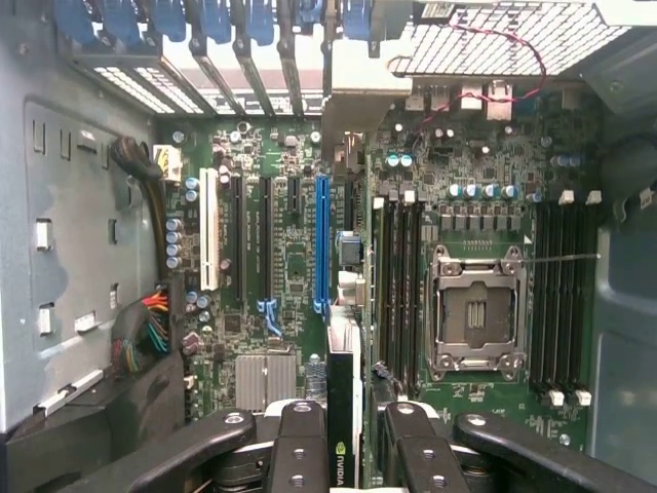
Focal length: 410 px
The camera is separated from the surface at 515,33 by 0.200 m.
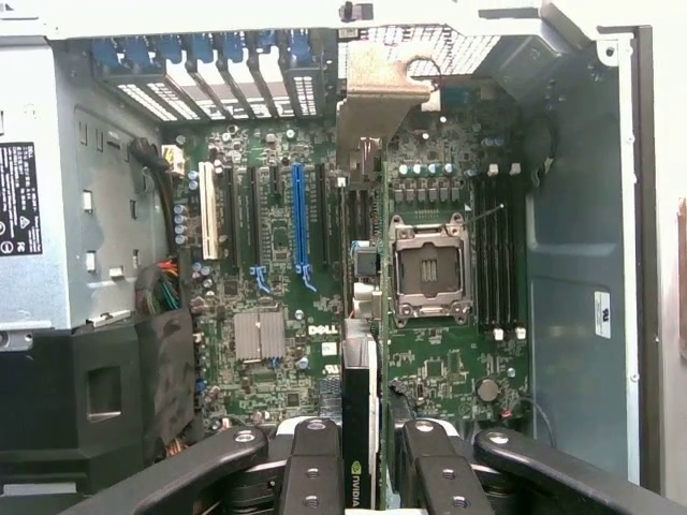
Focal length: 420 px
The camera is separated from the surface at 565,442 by 0.336 m.
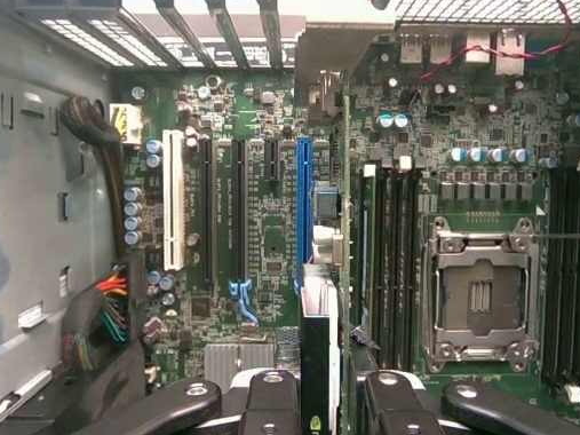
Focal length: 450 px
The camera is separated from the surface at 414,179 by 0.277 m.
